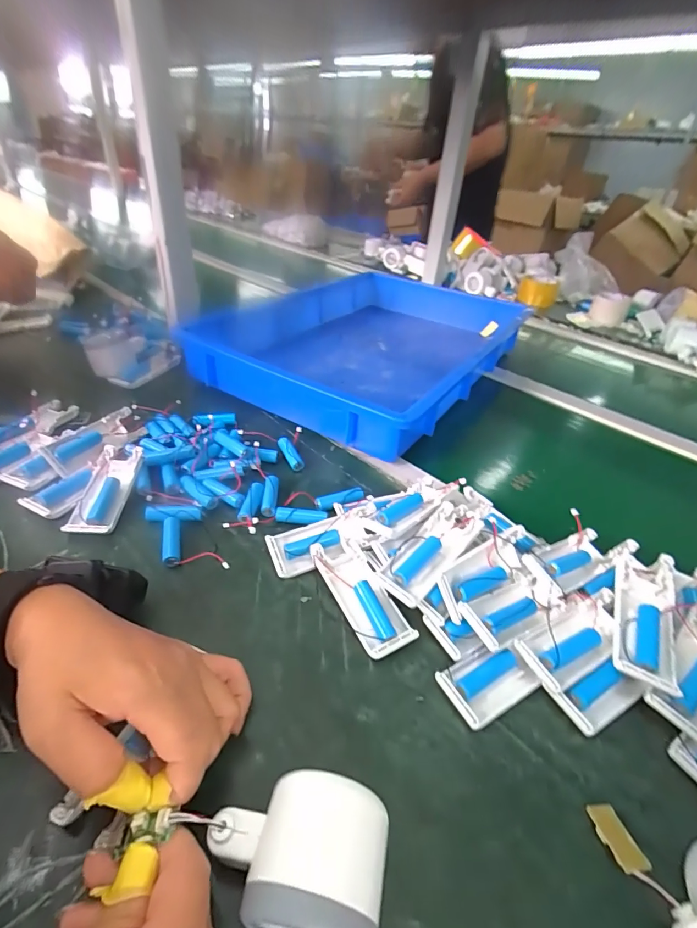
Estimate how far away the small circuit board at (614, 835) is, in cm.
23.5
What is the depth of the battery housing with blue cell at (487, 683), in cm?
29.9
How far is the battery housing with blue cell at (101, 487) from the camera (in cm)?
41.8
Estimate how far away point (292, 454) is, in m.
0.490
